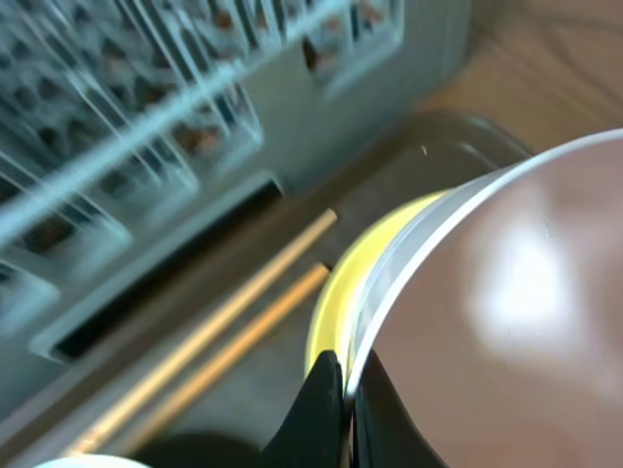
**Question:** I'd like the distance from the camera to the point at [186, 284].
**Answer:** 243 mm, roughly.

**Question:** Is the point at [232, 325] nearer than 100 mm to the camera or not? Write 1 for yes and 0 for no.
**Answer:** 0

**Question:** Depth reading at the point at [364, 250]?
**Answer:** Looks like 220 mm.

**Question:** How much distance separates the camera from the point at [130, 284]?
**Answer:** It's about 225 mm away.

